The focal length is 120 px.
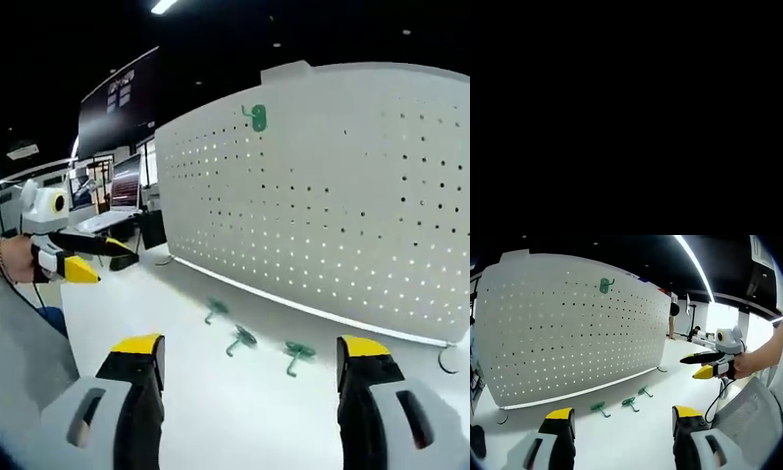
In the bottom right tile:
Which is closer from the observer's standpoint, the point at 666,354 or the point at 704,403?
the point at 704,403

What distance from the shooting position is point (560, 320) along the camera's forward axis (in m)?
0.224

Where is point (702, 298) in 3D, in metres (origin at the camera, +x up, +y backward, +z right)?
(2.538, -4.074, 3.559)

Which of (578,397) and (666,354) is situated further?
(666,354)

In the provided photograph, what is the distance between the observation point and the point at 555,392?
0.260m

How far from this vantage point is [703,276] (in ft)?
6.923

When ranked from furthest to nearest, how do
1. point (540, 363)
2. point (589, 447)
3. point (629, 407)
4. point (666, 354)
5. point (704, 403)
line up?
1. point (666, 354)
2. point (704, 403)
3. point (629, 407)
4. point (540, 363)
5. point (589, 447)

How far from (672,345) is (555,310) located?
4.114 feet

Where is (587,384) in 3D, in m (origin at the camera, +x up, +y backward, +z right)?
(-0.098, -0.327, -0.120)

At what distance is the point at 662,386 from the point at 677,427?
0.372 metres

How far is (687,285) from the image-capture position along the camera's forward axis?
3576 millimetres

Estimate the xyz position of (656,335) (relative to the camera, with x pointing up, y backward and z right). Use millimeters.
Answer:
(74, -498, 135)

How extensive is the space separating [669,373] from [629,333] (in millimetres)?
307

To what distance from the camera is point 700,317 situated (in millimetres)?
4447

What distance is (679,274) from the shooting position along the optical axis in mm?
2903

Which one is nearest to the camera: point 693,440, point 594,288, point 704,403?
point 693,440

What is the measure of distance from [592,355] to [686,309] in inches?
80.28

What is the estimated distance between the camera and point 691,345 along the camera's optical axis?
1471 mm

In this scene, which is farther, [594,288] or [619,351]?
[619,351]

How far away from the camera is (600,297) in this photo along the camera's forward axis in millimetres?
273

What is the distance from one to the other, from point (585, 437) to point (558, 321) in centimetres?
26.3

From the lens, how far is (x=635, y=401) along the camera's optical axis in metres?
0.326

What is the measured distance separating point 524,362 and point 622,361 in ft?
1.010
